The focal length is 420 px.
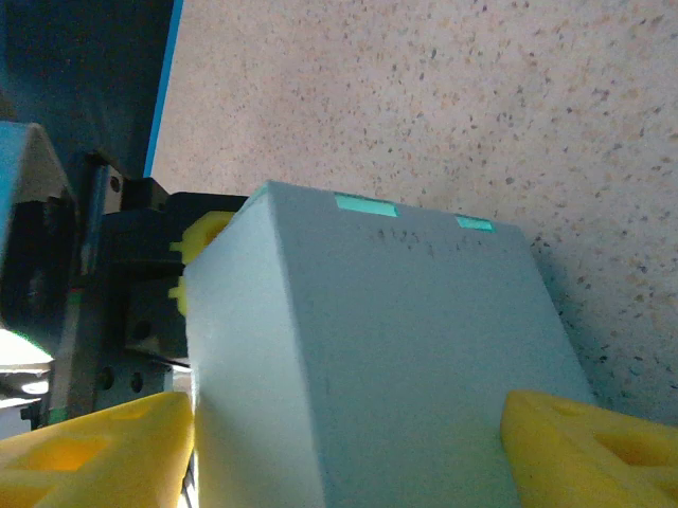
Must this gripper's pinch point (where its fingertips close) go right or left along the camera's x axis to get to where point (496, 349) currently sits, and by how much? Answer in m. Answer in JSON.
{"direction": "right", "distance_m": 0.039}

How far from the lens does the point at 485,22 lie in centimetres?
18.3

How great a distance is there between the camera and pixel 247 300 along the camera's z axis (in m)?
0.086

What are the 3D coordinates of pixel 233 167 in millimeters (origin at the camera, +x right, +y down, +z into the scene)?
(-99, -84, 382)

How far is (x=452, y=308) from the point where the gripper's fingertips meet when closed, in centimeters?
3.6

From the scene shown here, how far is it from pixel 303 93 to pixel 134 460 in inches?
10.73

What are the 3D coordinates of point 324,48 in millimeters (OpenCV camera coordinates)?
(-11, -141, 276)

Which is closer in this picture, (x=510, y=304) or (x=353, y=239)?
(x=353, y=239)

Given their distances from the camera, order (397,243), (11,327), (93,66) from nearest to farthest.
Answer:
(11,327), (397,243), (93,66)

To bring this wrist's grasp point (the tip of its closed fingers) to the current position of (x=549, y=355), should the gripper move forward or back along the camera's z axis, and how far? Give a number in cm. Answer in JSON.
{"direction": "forward", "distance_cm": 2.7}

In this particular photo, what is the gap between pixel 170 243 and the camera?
0.132 metres

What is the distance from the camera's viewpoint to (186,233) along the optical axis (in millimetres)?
134

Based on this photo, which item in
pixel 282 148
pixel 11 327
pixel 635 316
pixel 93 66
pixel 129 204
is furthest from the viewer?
pixel 93 66

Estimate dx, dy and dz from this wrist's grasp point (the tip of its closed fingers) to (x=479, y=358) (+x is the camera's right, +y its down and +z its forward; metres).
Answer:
(0.032, -0.010, 0.008)

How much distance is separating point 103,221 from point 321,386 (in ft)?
0.335

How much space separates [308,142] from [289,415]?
243mm

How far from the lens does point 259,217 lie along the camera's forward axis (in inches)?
3.39

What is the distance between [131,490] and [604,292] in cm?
15.2

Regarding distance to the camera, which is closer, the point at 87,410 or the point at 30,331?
the point at 30,331

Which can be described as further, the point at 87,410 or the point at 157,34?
the point at 157,34

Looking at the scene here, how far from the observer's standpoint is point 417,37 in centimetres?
21.4

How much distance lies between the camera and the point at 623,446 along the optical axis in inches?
2.81

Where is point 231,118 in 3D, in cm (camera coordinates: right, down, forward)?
(-10.2, -13.2, 38.8)

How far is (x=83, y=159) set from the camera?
0.473 feet

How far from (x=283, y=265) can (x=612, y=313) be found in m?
0.126

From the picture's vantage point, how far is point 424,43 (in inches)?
8.29

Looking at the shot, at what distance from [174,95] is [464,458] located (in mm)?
554
